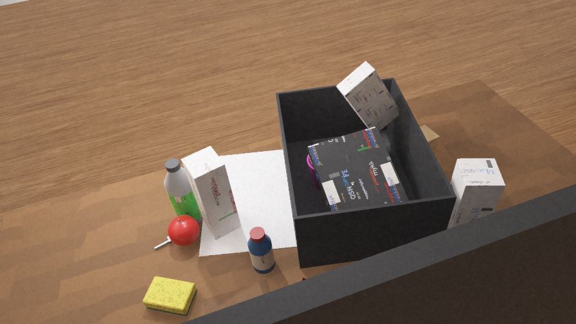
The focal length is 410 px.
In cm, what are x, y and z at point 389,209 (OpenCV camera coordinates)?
(18.6, 8.8, 75.6)

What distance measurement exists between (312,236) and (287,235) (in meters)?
0.146

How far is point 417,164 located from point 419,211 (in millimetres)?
183

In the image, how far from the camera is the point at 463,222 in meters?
0.795

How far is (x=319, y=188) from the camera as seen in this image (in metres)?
1.004

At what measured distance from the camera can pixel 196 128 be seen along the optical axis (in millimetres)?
2650

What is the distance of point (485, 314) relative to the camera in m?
0.373

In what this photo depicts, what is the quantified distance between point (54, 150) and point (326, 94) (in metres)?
2.225

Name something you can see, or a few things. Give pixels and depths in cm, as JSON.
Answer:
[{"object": "box", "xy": [369, 97], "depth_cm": 93.2}, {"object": "bottle", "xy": [261, 251], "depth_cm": 80.7}]

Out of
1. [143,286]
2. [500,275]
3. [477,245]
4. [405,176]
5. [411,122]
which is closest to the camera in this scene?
[477,245]

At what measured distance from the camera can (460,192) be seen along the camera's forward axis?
0.753m

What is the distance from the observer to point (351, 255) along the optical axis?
85.1 centimetres

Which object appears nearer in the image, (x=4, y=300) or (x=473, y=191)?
(x=473, y=191)

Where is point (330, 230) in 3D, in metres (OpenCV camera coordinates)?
(0.080, 0.130, 0.781)

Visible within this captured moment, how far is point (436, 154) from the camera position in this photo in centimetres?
106.9

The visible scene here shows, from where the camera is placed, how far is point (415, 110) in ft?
3.947

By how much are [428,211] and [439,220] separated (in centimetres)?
4.5

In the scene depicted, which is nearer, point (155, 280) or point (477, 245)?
point (477, 245)
